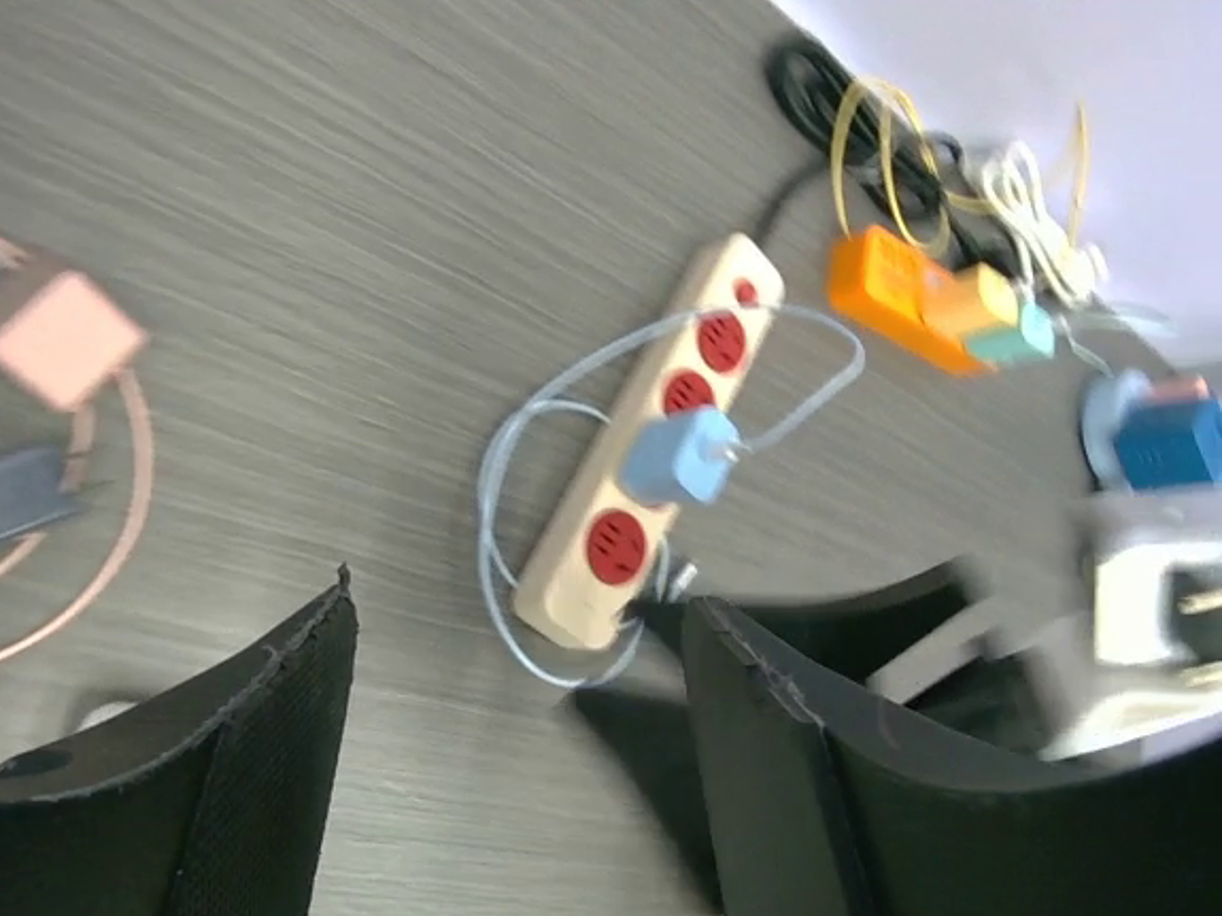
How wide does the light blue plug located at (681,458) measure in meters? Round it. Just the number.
0.05
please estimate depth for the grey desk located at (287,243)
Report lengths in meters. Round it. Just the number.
0.36
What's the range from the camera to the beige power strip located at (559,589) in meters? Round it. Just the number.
0.39
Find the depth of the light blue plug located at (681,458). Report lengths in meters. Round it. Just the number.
0.37
